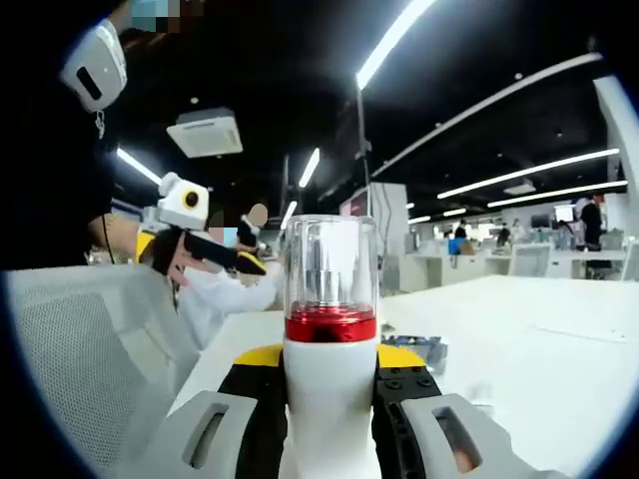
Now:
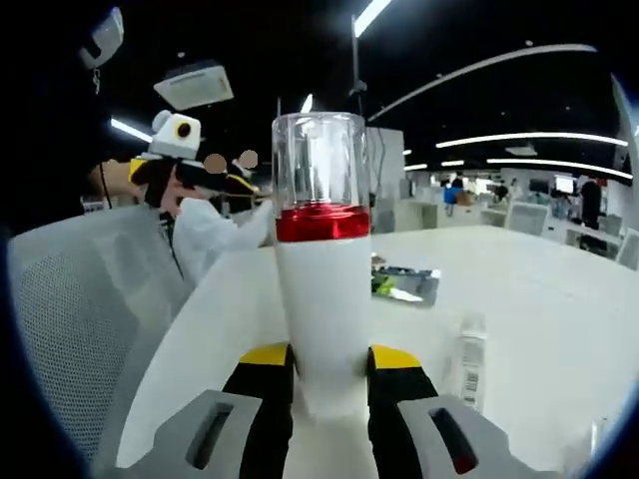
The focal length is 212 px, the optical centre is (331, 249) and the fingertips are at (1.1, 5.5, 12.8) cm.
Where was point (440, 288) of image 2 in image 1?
[449, 356]
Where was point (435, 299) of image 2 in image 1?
[445, 368]
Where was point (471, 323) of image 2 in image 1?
[479, 392]
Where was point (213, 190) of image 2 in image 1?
[222, 266]
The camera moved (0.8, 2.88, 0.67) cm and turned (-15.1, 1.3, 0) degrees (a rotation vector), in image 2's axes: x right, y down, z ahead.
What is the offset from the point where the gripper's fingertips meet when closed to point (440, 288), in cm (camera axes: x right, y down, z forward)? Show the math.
In image 1: (449, 356)
Lens distortion: too large to triangulate
Depth by eye: about 28.2 cm
Right of the camera: about 16.3 cm
Down from the camera: about 6.0 cm
From the fingertips = (right, down, depth) - fingertips = (16.3, 6.0, 28.2) - (1.1, 5.5, 12.8) = (15.2, 0.5, 15.4) cm
Would closing now pinch that exact spot? no
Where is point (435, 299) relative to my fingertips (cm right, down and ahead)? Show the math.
In image 1: (445, 368)
Lens distortion: too large to triangulate
Depth by eye: about 25.0 cm
Right of the camera: about 13.8 cm
Down from the camera: about 6.7 cm
From the fingertips = (right, down, depth) - fingertips = (13.8, 6.7, 25.0) - (1.1, 5.5, 12.8) = (12.7, 1.2, 12.2) cm
Would closing now pinch that exact spot? no
